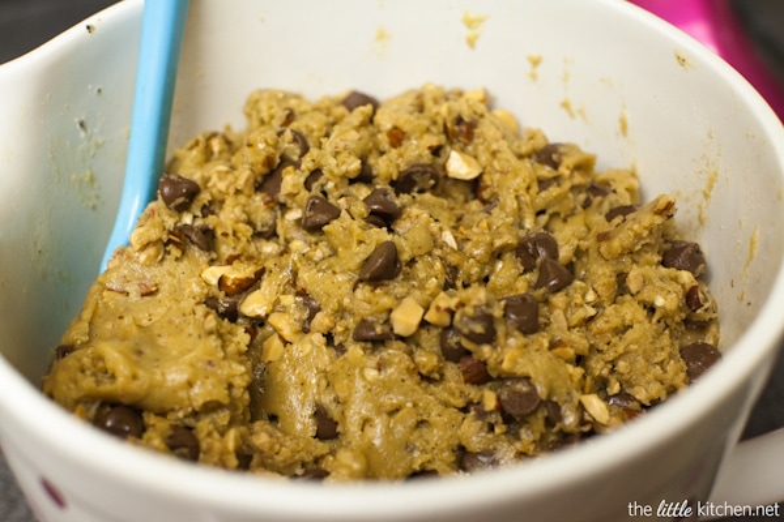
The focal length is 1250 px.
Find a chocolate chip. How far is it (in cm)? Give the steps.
Position in the image: (119, 420)
Edges: (96, 415), (143, 427)
Size in pixels = sqrt((143 - 96)**2 + (427 - 415)**2) = 49 px
Real size ~ 1.1 cm
Distance = focal length * real size / size in pixels = 1250 * 1.1 / 49 = 28.1 cm
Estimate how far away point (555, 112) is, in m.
0.383
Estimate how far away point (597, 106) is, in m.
0.373
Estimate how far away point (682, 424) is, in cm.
24.4
